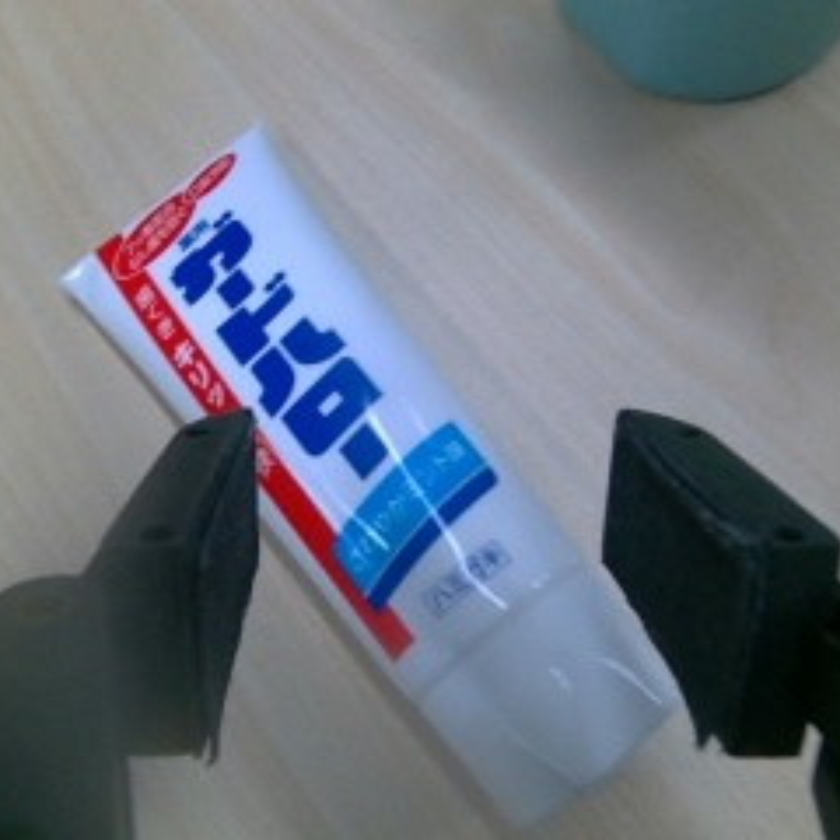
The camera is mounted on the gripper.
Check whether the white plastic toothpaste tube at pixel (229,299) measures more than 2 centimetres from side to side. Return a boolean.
true
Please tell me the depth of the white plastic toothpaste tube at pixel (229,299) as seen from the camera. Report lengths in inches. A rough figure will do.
The depth is 6 inches.
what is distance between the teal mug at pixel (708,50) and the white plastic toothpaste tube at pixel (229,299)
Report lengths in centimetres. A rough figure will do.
Straight line: 12 centimetres.
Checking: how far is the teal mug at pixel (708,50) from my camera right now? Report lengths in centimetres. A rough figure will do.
16 centimetres, roughly.
